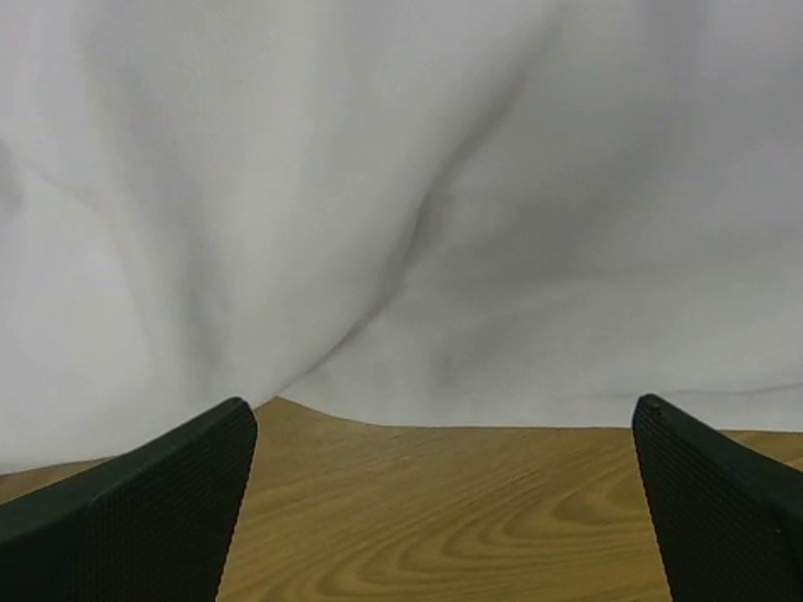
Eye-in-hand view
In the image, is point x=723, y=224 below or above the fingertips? above
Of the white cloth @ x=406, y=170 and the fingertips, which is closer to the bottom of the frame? the fingertips
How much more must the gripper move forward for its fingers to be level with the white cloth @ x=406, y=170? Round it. approx. 8 centimetres
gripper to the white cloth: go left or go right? left
